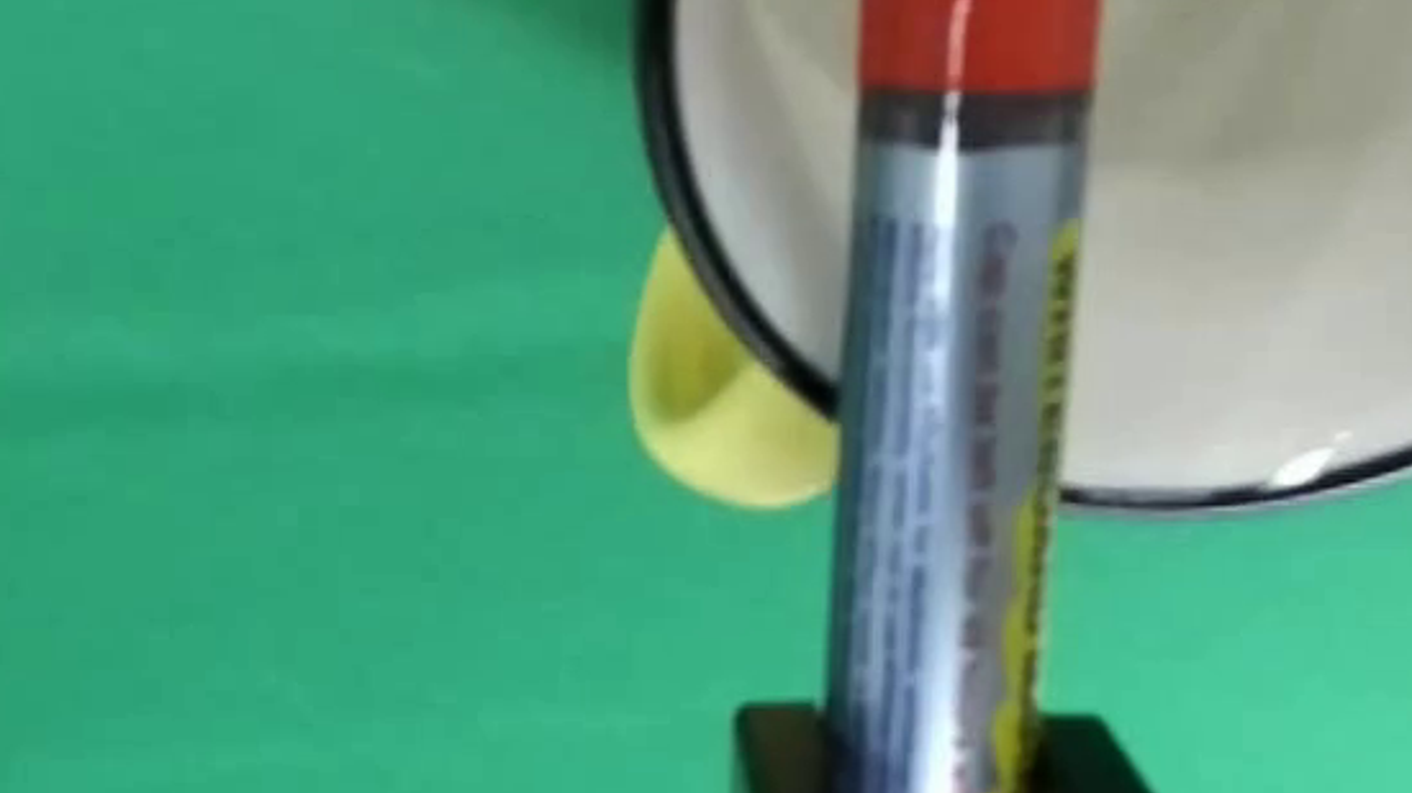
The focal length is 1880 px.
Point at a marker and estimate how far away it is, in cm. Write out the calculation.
Location: (958, 381)
Edge pixels: (839, 367), (1062, 384)
Apparent size = √((1062 - 839)² + (384 - 367)²) = 224 px
Real size ≈ 1.7 cm
Depth = focal length · real size / apparent size = 1880 · 1.7 / 224 = 14.3 cm
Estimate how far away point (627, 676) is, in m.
0.35
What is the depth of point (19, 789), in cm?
35.4
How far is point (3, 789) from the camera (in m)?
0.35
